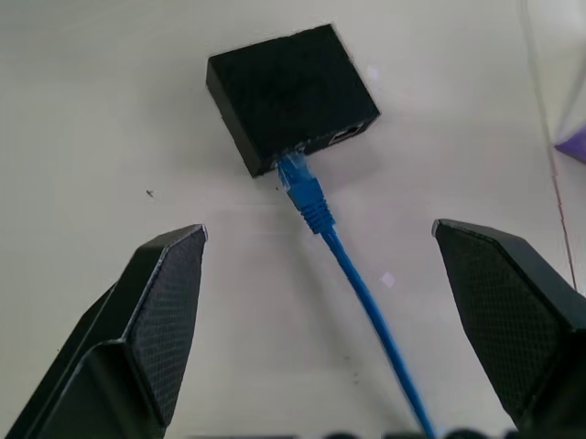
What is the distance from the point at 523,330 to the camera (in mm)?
65

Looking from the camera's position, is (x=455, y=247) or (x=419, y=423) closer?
(x=455, y=247)

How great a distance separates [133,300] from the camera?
64 millimetres

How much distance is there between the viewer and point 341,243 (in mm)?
136

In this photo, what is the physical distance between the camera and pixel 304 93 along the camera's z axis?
137 millimetres

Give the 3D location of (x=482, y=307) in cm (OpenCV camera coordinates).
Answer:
(4.2, 1.9, 7.9)

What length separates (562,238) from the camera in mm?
168

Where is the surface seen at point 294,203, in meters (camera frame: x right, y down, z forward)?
(0.002, -0.006, 0.134)

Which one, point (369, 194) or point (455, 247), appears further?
point (369, 194)

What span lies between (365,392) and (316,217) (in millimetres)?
64

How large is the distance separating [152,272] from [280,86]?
0.09 m

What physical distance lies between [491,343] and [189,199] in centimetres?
10.0

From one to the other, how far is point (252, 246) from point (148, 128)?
57 mm

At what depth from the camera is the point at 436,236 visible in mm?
100

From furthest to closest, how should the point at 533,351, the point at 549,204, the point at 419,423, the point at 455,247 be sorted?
the point at 549,204 → the point at 419,423 → the point at 455,247 → the point at 533,351

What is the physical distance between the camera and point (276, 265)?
0.422 feet

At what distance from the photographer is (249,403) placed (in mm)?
113
